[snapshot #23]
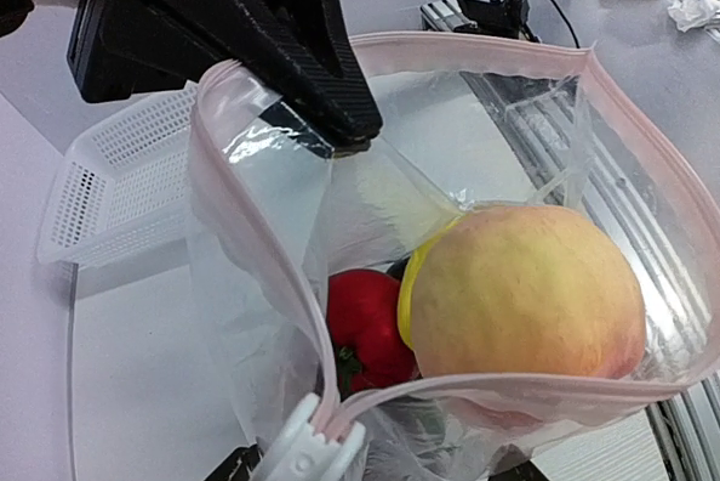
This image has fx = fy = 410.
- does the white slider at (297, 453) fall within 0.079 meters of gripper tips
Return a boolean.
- True
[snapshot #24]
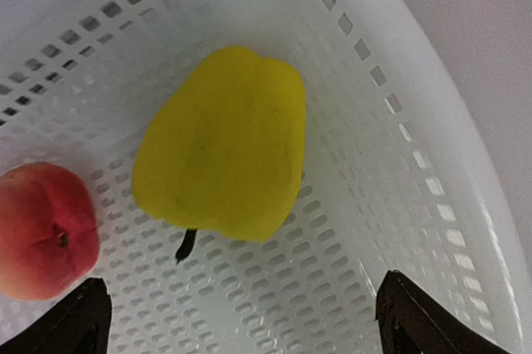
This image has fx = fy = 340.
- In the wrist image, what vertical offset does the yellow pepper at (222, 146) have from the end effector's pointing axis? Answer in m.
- Up 0.022 meters.
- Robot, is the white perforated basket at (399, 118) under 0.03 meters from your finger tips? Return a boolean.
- False
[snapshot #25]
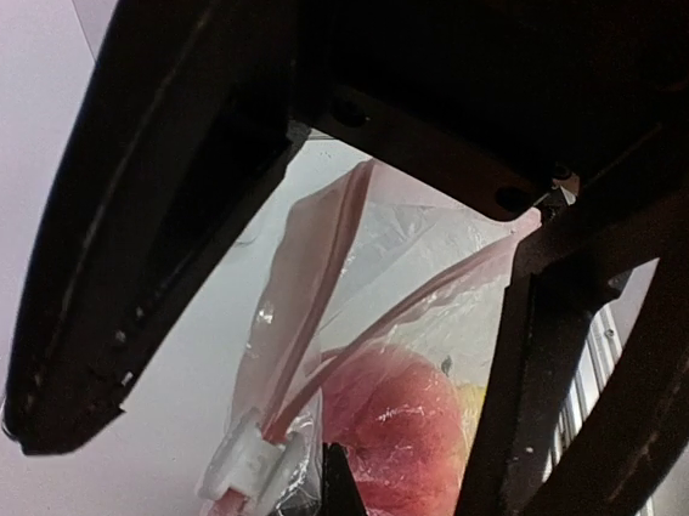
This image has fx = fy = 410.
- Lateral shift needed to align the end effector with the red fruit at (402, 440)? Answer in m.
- Right 0.026 meters.
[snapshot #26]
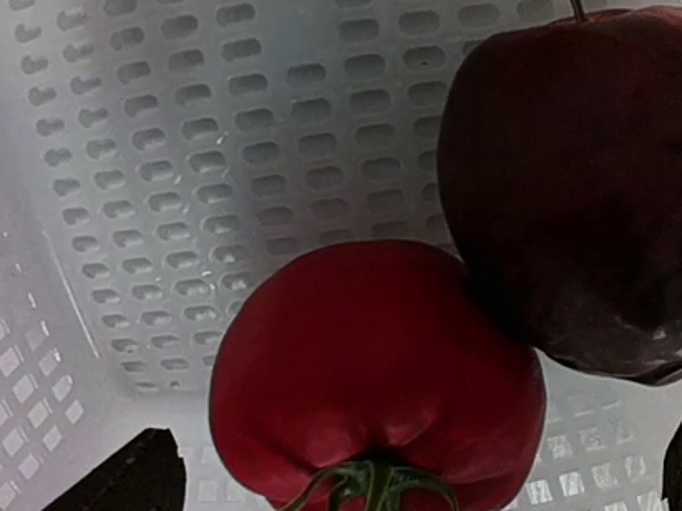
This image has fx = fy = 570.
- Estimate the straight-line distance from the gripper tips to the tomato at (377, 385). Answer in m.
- 0.018 meters.
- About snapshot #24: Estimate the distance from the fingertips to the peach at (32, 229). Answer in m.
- 0.108 meters.
